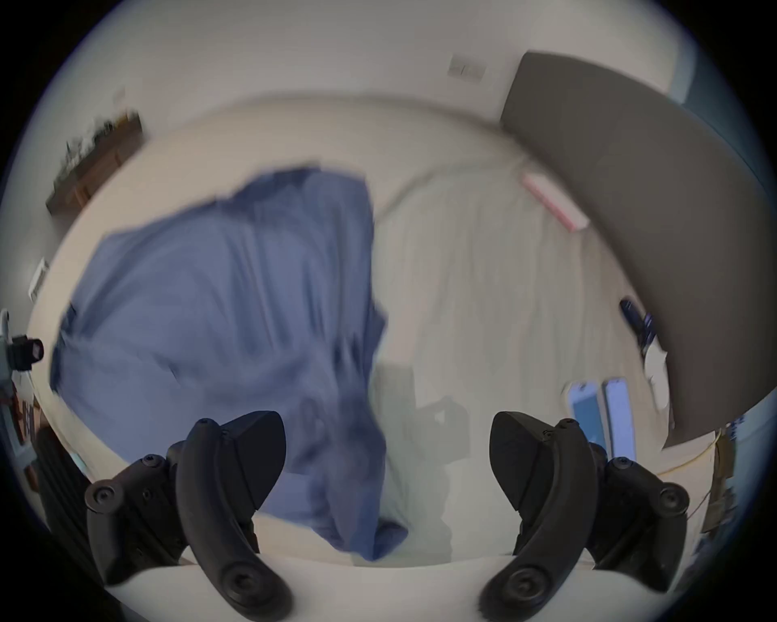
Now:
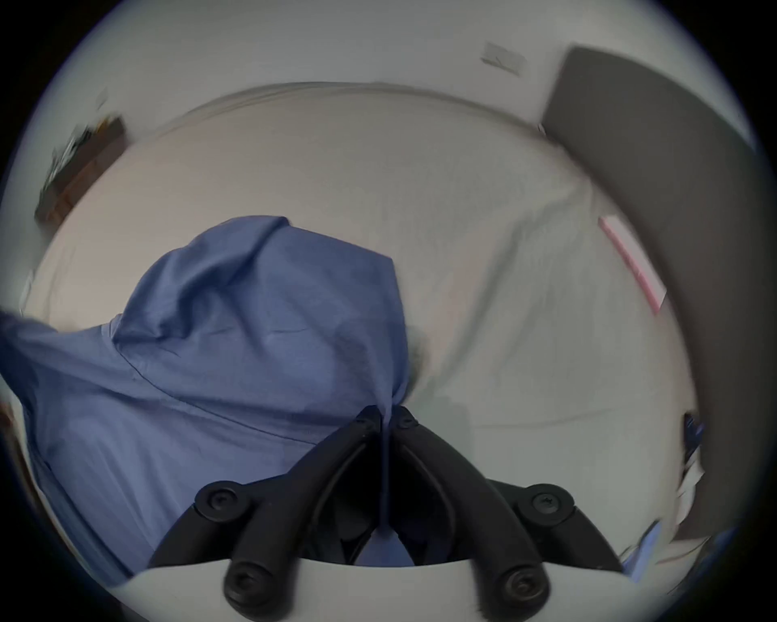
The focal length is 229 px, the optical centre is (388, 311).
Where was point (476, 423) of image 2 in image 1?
[400, 231]
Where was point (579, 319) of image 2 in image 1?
[469, 210]
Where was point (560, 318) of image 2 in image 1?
[453, 208]
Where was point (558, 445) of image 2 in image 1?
[451, 249]
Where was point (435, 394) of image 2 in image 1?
[382, 220]
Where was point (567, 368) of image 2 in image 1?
[456, 224]
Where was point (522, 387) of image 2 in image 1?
[425, 224]
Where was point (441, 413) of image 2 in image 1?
[384, 226]
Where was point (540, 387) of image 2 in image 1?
[436, 226]
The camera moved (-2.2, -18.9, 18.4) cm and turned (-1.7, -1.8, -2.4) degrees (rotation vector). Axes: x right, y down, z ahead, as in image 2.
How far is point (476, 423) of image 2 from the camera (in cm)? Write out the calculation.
Same point in image 1: (400, 231)
Lens distortion: too large to triangulate
Depth ≈ 12.2 cm
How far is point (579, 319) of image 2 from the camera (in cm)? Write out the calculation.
Same point in image 1: (469, 210)
Lens distortion: too large to triangulate
Depth ≈ 17.0 cm
